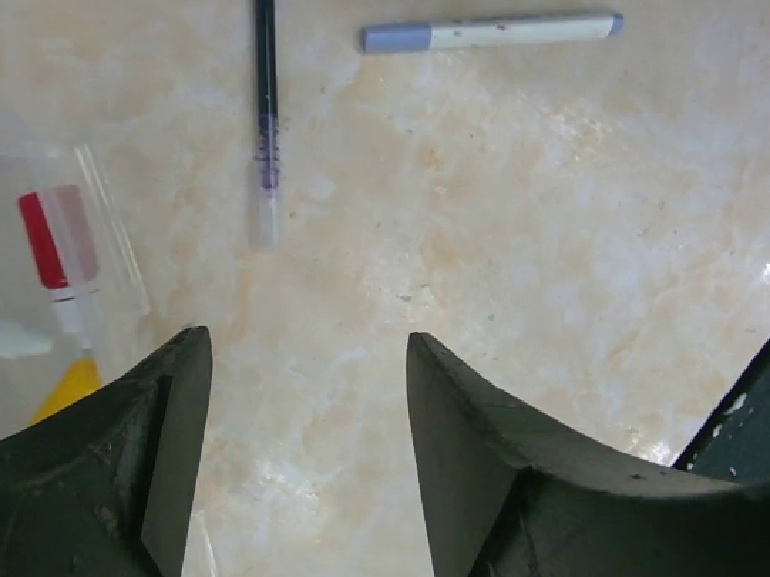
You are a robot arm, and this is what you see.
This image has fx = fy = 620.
### Should the hand be moved left or right to match up with the blue-white marker at (407,37)?
right

### how far in front of the tool tip is the blue-white marker at (407,37), along the approach
about 18.8 cm

